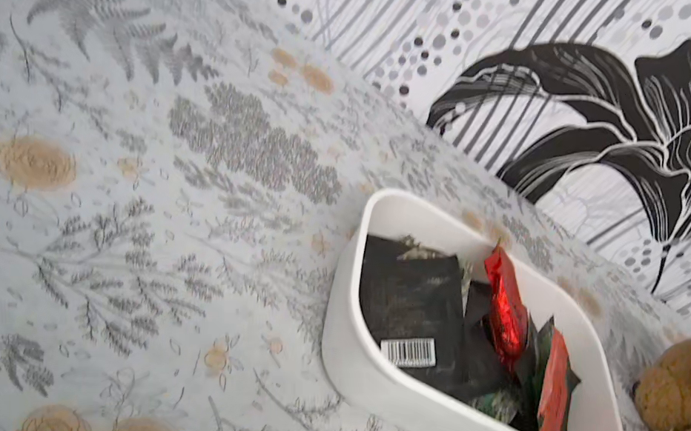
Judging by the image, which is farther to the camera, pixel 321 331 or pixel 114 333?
pixel 321 331

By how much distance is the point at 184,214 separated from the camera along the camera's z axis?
358 millimetres

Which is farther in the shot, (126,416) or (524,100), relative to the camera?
(524,100)

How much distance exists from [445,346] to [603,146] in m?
0.422

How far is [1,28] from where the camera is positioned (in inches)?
14.71

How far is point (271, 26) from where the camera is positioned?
0.573 meters

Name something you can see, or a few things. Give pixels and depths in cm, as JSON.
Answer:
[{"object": "barcoded sachet", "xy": [409, 332], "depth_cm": 33.8}]

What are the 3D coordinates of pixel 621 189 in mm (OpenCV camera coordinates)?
(372, -30, 656)

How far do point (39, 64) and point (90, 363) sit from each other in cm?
21.5

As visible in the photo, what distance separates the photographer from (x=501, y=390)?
34.9 cm

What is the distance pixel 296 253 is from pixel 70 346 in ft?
0.553

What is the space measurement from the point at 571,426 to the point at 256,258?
28.2cm

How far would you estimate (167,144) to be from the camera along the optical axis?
39.0cm

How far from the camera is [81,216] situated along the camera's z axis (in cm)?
31.6

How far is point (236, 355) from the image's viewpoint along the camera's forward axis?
0.313 m

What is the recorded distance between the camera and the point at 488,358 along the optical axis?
0.350 metres

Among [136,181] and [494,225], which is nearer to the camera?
[136,181]

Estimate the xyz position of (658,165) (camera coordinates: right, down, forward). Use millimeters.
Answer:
(406, -59, 630)
